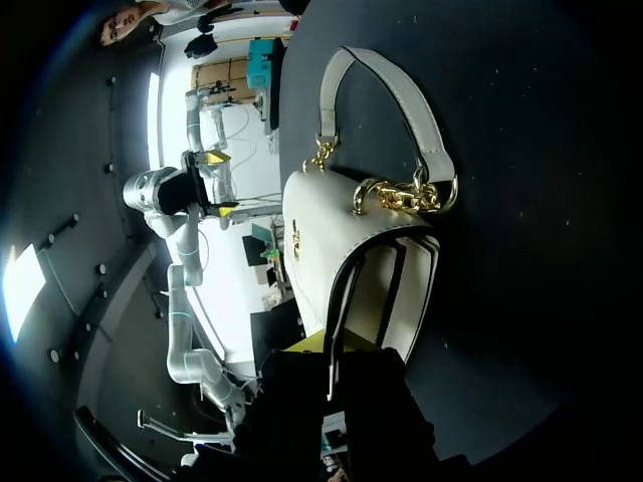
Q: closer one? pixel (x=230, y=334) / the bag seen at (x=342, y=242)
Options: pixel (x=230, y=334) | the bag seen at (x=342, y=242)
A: the bag seen at (x=342, y=242)
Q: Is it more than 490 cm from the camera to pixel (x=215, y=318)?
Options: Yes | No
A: No
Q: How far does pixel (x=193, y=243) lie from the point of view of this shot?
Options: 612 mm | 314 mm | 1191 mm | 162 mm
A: 612 mm
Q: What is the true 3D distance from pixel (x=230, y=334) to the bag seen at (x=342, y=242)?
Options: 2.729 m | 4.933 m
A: 4.933 m
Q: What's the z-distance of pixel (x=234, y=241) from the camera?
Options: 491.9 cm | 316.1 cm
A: 316.1 cm
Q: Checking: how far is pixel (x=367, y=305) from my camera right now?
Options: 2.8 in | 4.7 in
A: 4.7 in
